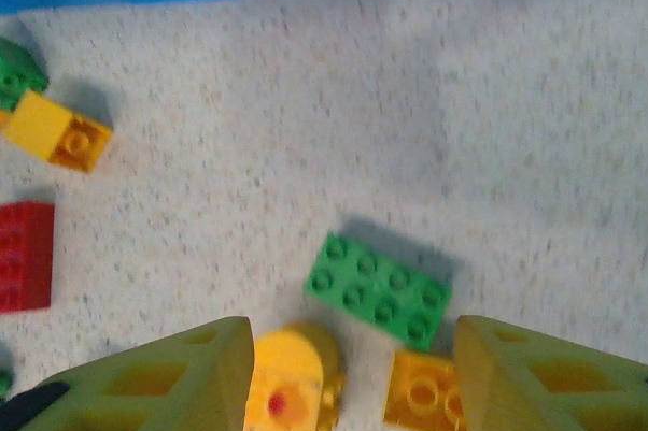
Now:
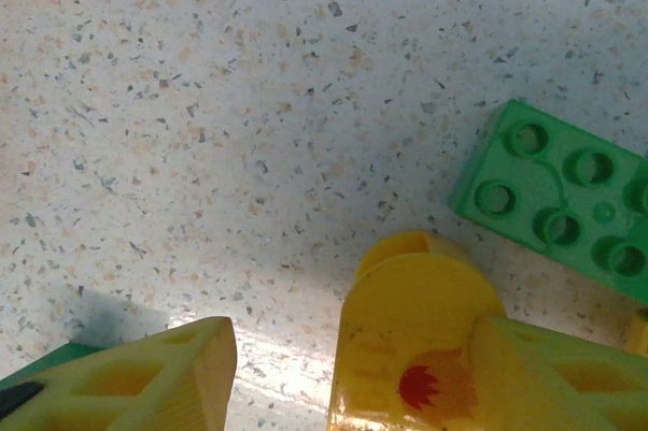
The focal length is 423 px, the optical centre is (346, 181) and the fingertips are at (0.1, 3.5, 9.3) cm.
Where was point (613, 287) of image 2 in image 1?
[383, 330]
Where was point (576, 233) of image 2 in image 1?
[362, 299]
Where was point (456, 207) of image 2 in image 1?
[307, 288]
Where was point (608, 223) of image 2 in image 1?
[378, 293]
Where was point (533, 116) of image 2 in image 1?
[341, 238]
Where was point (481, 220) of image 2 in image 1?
[316, 294]
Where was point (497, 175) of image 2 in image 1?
[324, 268]
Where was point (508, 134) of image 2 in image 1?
[329, 247]
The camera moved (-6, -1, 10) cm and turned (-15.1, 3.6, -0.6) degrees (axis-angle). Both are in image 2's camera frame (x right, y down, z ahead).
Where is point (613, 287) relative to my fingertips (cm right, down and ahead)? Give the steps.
In image 1: (383, 330)
Lens distortion: small
Without the rotation = (383, 330) rotated by (15.1, -3.6, 0.6) degrees = (354, 213)
Shift in x = 354 - 613 = -259 px
Pixels from centre = 354 - 346 = 8 px
Depth = (focal length · move right - pixels from centre · move ahead) / shift = (423 · (-6) - 8 · 10) / (-259) = (-2538 - 80) / (-259) = -2618 / (-259) = 10.1 cm
Right of the camera = (x - centre x) · depth / focal length = (613 - 346) · 10.1 / 423 = 6.4 cm
Down from the camera = (y - centre y) · depth / focal length = (287 - 181) · 10.1 / 423 = 2.5 cm
Offset = (right, down, depth) - fingertips = (6.4, 2.5, 10.1) - (0.1, 3.5, 9.3) = (6.3, -1.0, 0.8) cm
Would the fingertips close on that exact spot? no
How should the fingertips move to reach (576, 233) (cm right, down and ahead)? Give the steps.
In image 1: (362, 299)
Lens distortion: small
Without the rotation = (362, 299) rotated by (15.1, -3.6, 0.6) degrees = (335, 185)
Shift in x = 335 - 576 = -241 px
Pixels from centre = 335 - 346 = -11 px
Depth = (focal length · move right - pixels from centre · move ahead) / shift = (423 · (-6) - (-11) · 10) / (-241) = (-2538 - (-110)) / (-241) = -2428 / (-241) = 10.1 cm
Right of the camera = (x - centre x) · depth / focal length = (576 - 346) · 10.1 / 423 = 5.5 cm
Down from the camera = (y - centre y) · depth / focal length = (233 - 181) · 10.1 / 423 = 1.2 cm
Offset = (right, down, depth) - fingertips = (5.5, 1.2, 10.1) - (0.1, 3.5, 9.3) = (5.4, -2.3, 0.8) cm
Would the fingertips close on that exact spot? no
